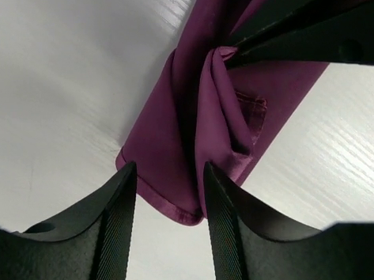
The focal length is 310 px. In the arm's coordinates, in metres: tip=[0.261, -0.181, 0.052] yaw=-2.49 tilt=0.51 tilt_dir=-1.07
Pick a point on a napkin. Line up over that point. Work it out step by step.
Napkin: at (159, 139)
Where the gripper would land: (165, 151)
Error right in the image ≈ -0.002 m
Error up in the image ≈ 0.007 m
Image right, in the arm's axes = (cos(yaw), sin(yaw)) = (cos(-2.49), sin(-2.49)) = (-0.795, -0.606)
Image up, in the arm's axes = (-sin(yaw), cos(yaw)) = (0.606, -0.795)
Move = error right × image right + error up × image up = -0.002 × (-0.795, -0.606) + 0.007 × (0.606, -0.795) = (0.006, -0.004) m
New position = tip + move = (0.261, -0.181) + (0.006, -0.004) = (0.267, -0.185) m
Length of the move = √(0.006² + (-0.004)²) = 0.007 m
Lined up already (within 0.02 m)? 0.007 < 0.02, so yes
